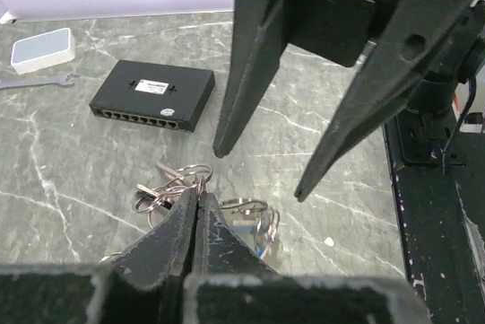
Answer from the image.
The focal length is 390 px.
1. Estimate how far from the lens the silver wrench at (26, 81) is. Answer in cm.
Around 64.5 cm
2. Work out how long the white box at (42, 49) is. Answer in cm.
Around 11.1 cm
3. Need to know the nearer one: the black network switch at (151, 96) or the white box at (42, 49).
The black network switch
